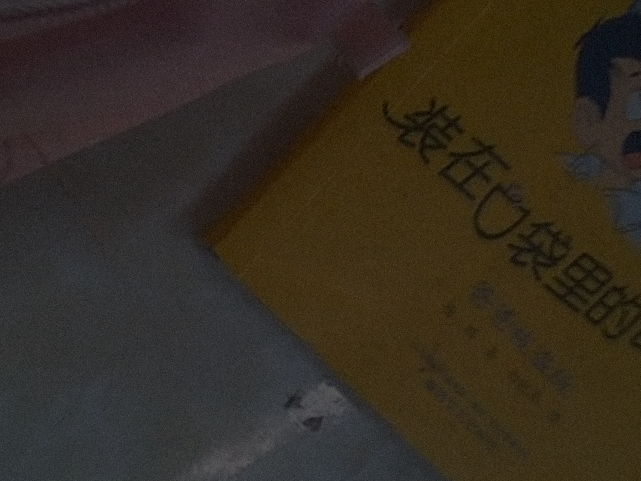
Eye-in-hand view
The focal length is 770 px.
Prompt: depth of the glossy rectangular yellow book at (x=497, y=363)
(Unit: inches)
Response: about 8 inches

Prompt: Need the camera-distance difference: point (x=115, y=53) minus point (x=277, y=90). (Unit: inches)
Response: about -3 inches

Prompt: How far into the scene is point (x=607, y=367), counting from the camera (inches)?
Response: about 8 inches

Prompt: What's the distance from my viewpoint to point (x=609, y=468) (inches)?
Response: about 8 inches

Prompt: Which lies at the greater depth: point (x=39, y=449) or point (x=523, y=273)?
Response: point (x=523, y=273)

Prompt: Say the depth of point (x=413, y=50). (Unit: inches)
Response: about 7 inches

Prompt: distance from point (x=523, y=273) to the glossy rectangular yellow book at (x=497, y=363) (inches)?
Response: about 1 inch

